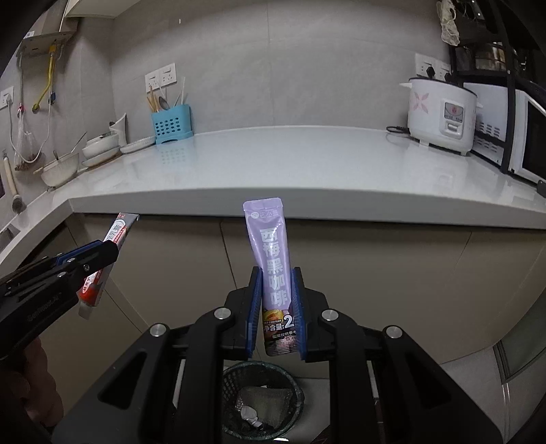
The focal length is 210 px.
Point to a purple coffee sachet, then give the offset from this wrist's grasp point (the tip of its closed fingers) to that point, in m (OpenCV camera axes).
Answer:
(270, 252), offset (-0.006, -0.018, 0.001)

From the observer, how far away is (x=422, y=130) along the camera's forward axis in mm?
439

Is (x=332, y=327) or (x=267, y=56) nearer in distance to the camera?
(x=332, y=327)

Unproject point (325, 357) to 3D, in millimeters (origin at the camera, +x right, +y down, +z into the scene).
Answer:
(17, 49, 64)

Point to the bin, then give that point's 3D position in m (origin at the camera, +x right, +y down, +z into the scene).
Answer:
[262,400], at (-0.057, 0.657, 0.574)

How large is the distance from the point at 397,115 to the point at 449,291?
0.596m

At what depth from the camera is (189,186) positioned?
24.6 cm

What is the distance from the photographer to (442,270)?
26.2cm

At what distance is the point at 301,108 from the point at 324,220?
54.7 cm

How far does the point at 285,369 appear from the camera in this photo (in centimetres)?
58.3

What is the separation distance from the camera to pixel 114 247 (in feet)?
0.432

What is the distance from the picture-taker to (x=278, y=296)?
11.8 cm

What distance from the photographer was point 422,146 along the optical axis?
44.5 cm

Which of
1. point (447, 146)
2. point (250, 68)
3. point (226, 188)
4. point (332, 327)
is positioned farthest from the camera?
point (250, 68)

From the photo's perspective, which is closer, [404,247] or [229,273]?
[404,247]

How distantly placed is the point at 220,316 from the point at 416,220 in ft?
0.778

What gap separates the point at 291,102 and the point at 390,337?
0.730 metres

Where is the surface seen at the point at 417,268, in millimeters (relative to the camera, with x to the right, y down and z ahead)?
(215, 70, 269)

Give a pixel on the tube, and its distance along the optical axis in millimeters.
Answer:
[118, 232], 147 millimeters

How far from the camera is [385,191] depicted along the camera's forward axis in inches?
8.10
